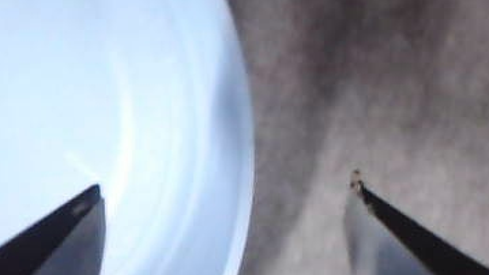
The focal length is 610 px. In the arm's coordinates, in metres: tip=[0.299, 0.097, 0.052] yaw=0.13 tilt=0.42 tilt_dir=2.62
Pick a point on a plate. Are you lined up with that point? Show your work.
Plate: pixel (11, 36)
Where the gripper would land: (256, 202)
Gap right in the picture ≈ -0.079 m
Gap up in the picture ≈ 0.035 m
Picture right, in the arm's axes = (cos(yaw), sin(yaw)) = (cos(0.13), sin(0.13)) = (0.992, 0.130)
Picture up, in the arm's axes = (-sin(yaw), cos(yaw)) = (-0.130, 0.992)
Move = gap right × picture right + gap up × picture up = -0.079 × (0.992, 0.130) + 0.035 × (-0.130, 0.992) = (-0.083, 0.024) m
Goal = tip + move = (0.299, 0.097) + (-0.083, 0.024) = (0.216, 0.121) m
Distance to move = √((-0.083)² + 0.024²) = 0.086 m
Lined up (within 0.02 m)? 0.086 ≥ 0.02, so no
